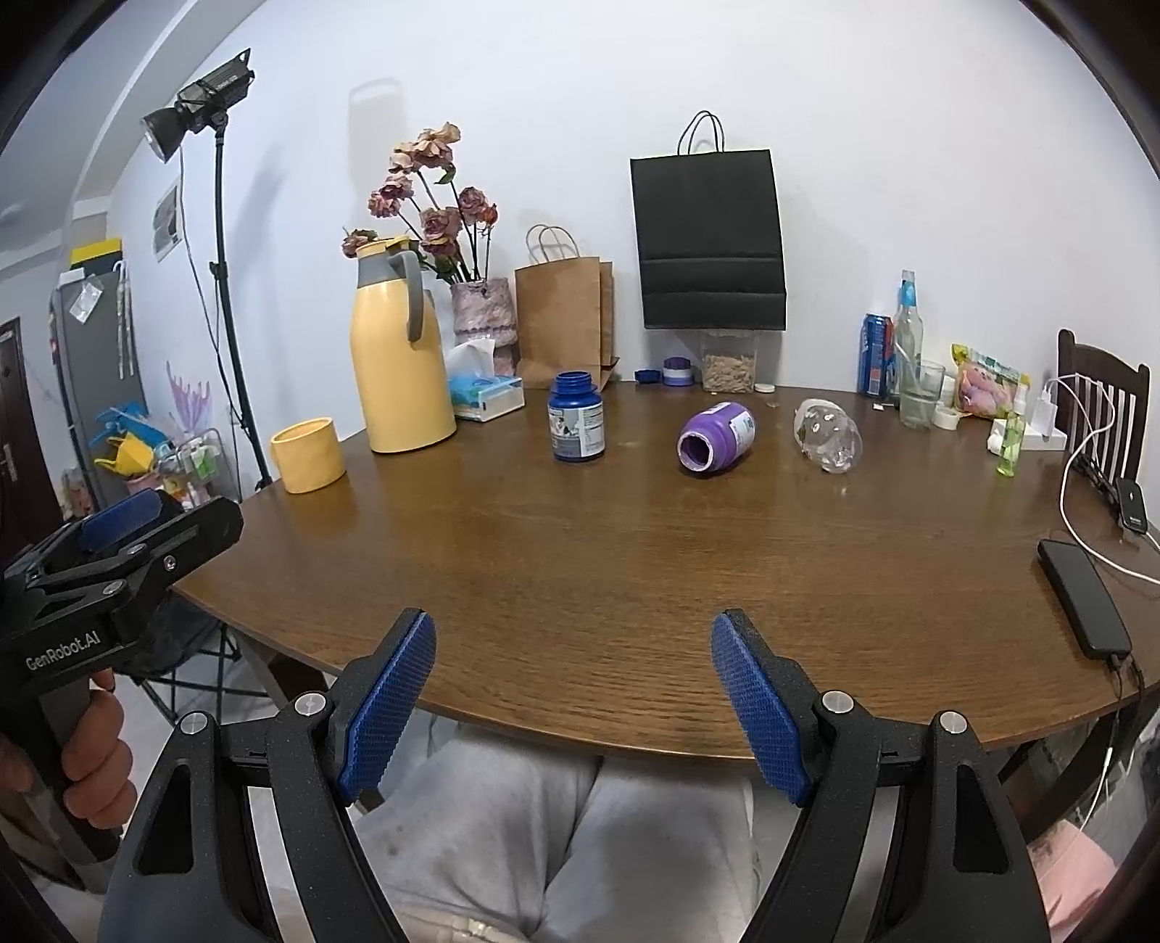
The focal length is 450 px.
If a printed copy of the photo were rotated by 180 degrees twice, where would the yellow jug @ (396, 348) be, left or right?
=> Left
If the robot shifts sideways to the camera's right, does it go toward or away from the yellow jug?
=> Away from
